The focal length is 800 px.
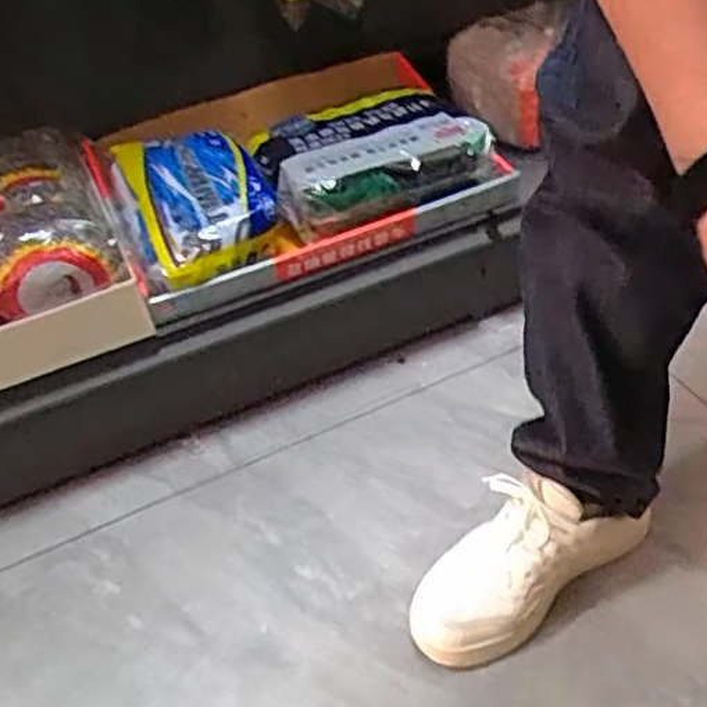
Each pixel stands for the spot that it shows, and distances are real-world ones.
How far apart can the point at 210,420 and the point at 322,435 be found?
12.9 cm

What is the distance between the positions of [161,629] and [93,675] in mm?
67

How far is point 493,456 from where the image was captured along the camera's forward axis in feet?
2.758

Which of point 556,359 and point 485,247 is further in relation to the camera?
point 485,247

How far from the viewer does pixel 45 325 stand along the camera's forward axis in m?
0.728

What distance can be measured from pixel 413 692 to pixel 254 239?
1.468ft

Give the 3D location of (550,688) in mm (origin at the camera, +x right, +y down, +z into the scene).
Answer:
(163, 277, 651)

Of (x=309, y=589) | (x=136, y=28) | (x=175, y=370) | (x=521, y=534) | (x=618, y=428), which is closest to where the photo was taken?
(x=618, y=428)

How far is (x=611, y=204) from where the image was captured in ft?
1.597

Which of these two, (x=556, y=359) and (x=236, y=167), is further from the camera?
(x=236, y=167)

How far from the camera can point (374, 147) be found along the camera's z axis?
845 millimetres

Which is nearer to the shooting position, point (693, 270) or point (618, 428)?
point (693, 270)

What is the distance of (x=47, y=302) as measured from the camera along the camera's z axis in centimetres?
73.1

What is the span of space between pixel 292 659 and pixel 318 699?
45mm

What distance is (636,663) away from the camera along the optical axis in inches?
25.63

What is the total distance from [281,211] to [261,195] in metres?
0.027

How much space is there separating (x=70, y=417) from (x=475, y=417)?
42.2 centimetres

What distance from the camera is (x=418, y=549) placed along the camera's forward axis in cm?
76.8

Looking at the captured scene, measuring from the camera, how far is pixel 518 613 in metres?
0.652

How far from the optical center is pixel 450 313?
97.7 cm

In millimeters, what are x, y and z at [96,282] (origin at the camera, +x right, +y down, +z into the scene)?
(-239, -66, 756)

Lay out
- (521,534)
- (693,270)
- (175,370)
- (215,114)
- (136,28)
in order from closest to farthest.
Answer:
(693,270), (521,534), (175,370), (215,114), (136,28)

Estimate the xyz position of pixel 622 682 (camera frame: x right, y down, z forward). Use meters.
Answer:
(0.221, 0.270, 0.643)
